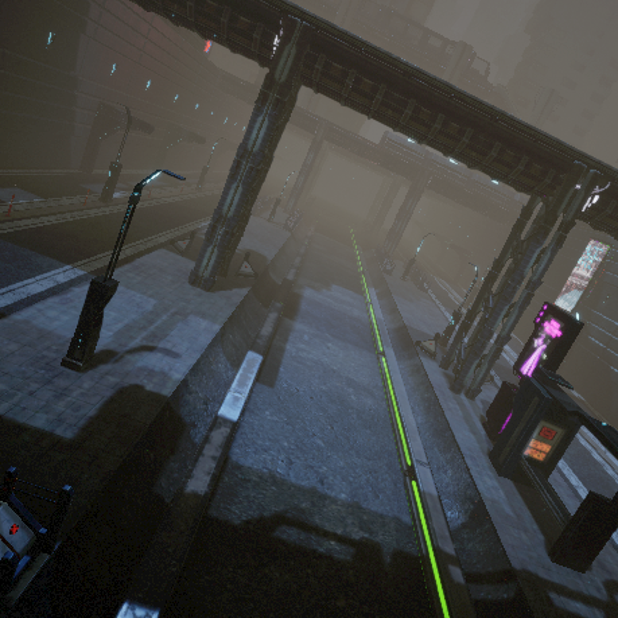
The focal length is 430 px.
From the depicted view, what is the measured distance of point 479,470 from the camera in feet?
49.9

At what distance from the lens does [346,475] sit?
13994 mm

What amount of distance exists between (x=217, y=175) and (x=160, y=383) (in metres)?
51.6

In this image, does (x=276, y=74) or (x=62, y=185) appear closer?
(x=276, y=74)

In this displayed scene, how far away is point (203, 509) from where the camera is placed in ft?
35.0

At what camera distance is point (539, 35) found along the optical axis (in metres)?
69.5

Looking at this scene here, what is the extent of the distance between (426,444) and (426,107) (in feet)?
45.3

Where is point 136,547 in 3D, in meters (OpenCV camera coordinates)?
(-3.36, 4.69, 9.39)

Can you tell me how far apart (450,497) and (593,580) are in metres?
4.34

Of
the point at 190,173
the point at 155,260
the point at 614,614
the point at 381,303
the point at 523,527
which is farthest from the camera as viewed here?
the point at 190,173

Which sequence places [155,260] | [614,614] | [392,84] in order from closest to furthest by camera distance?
1. [614,614]
2. [392,84]
3. [155,260]

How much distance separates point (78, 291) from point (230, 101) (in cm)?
4826

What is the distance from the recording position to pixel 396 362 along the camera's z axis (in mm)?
22657

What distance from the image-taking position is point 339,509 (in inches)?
494

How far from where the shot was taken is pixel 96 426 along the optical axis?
34.3 feet

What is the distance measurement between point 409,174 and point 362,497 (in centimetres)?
4466

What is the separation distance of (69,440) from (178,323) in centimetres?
691

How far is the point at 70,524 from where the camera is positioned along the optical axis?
8.23 meters

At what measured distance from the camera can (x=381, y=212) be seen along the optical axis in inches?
2826

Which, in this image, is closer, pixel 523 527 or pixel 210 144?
pixel 523 527

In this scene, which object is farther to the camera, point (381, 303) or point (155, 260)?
point (381, 303)

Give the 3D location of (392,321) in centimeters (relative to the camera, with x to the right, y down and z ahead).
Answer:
(613, 80, 3078)

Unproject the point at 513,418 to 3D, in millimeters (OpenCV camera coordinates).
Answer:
(7642, 4021, 15651)
